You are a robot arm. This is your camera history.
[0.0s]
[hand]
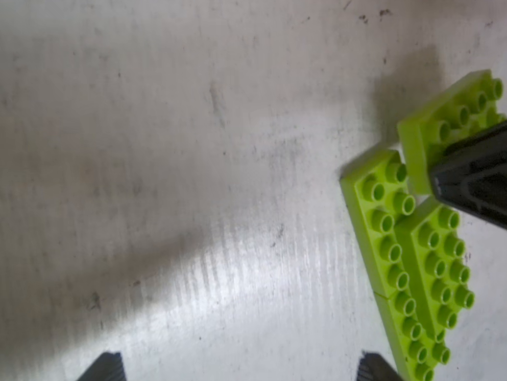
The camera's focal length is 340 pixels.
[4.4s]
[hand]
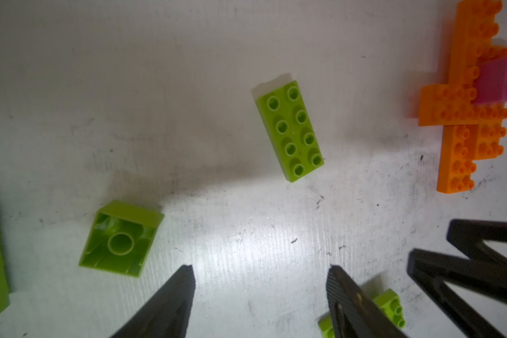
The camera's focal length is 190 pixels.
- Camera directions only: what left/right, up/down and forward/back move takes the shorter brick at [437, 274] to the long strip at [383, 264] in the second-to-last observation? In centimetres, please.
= 2.8 left, then 0.5 up, then 0.3 back
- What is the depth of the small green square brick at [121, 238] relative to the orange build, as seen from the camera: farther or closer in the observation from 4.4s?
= closer
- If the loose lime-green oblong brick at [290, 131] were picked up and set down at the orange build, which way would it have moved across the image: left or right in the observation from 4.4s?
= right
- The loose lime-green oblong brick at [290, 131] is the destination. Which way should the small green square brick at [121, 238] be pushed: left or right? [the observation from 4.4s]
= right
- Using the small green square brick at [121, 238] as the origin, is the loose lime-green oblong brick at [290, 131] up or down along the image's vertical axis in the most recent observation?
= up
